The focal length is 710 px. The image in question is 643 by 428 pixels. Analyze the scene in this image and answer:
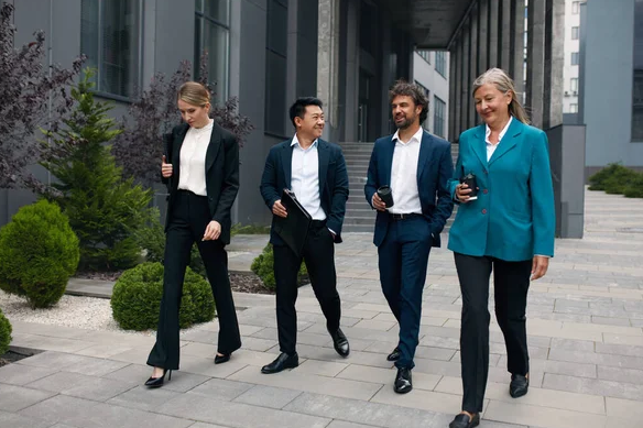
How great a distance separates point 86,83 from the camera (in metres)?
9.52

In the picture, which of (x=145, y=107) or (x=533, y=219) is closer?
(x=533, y=219)

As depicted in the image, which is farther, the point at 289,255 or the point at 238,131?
the point at 238,131

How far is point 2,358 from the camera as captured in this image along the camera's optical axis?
5376 millimetres

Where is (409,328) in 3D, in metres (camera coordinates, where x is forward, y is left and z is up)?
(4.65, -0.58, -0.76)

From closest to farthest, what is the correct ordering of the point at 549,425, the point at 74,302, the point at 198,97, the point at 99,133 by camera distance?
the point at 549,425
the point at 198,97
the point at 74,302
the point at 99,133

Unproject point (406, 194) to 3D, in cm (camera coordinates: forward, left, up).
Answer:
(483, -59, 14)

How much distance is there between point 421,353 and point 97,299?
13.1ft

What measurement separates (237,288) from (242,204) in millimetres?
9422

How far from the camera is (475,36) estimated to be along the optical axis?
117 feet

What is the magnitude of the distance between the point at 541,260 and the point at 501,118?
0.85 meters

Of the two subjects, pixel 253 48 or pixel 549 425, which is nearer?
pixel 549 425

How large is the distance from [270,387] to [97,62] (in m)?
9.54

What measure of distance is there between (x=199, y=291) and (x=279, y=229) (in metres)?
1.81

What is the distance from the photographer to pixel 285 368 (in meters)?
5.08

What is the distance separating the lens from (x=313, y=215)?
509cm

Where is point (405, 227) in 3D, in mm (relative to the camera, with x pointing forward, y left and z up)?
(4796, -573, -90)

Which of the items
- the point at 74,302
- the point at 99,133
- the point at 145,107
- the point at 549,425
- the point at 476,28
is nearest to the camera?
the point at 549,425

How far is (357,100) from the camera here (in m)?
32.0

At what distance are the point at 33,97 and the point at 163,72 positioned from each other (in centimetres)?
732

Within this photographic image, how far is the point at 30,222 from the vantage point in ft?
23.1

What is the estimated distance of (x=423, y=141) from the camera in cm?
489

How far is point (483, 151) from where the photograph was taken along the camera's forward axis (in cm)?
412
